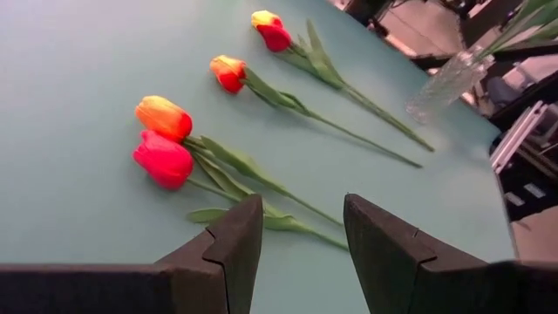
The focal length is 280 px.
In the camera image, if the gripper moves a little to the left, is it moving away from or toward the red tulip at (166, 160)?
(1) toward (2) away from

(1) toward

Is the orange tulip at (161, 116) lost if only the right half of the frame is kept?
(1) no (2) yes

(2) yes

